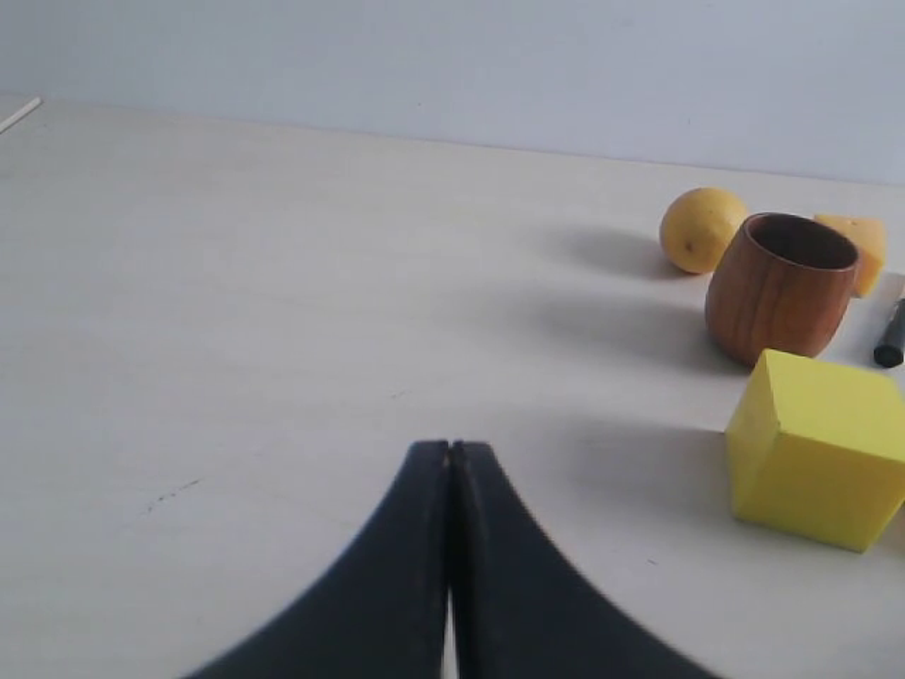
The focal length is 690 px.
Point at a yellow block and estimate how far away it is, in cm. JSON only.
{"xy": [819, 447], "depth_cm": 29.1}
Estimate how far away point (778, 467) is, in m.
0.301
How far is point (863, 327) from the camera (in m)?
0.466
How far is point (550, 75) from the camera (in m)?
0.633
